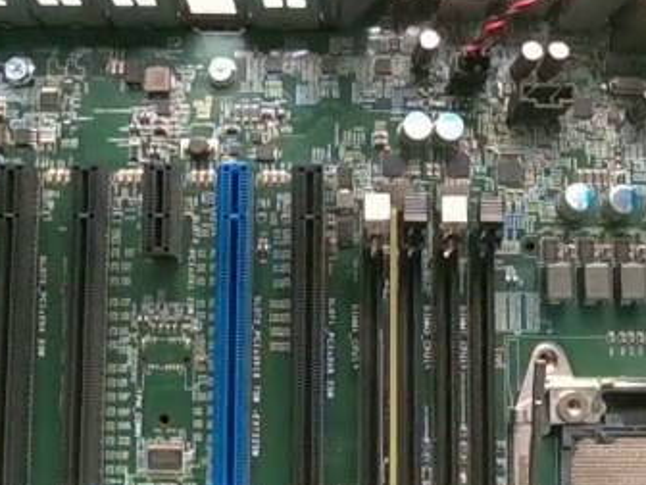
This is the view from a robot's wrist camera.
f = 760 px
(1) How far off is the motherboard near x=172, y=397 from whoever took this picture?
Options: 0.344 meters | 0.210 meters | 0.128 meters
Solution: 0.210 meters
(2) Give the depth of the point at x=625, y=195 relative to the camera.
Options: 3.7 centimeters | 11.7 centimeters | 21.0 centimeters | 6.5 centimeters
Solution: 21.0 centimeters
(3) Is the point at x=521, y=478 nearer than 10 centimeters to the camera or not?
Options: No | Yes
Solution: No
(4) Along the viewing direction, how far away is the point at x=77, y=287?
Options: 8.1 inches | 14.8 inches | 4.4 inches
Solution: 8.1 inches
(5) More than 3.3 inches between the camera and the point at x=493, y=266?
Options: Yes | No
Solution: Yes
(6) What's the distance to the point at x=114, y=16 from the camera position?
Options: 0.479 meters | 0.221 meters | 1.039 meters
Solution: 0.221 meters
